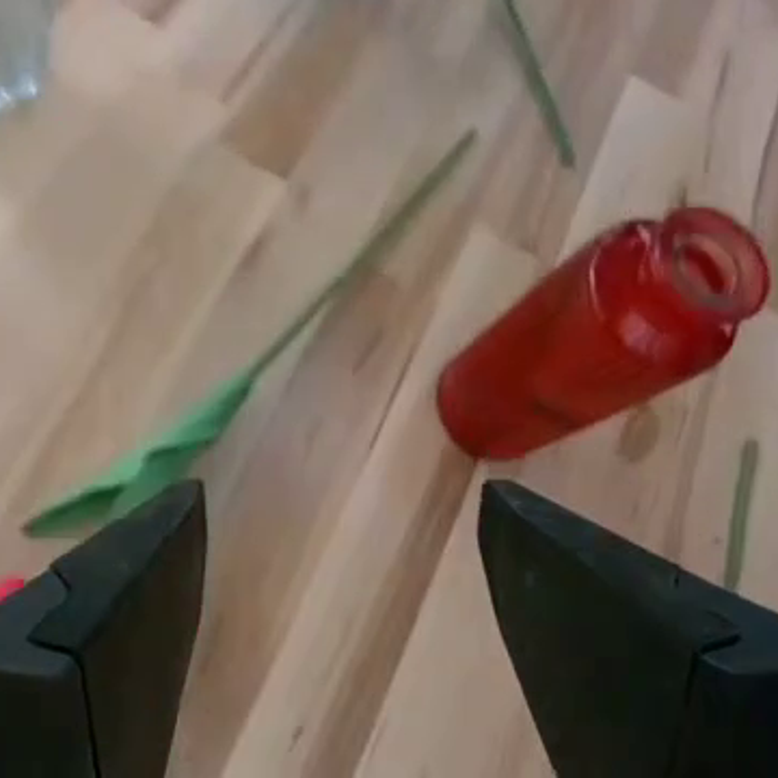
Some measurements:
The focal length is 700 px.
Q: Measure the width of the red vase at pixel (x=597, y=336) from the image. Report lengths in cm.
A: Around 5.1 cm
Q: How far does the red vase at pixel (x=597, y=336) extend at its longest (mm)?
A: Around 133 mm
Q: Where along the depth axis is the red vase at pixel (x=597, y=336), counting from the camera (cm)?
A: Around 20.6 cm
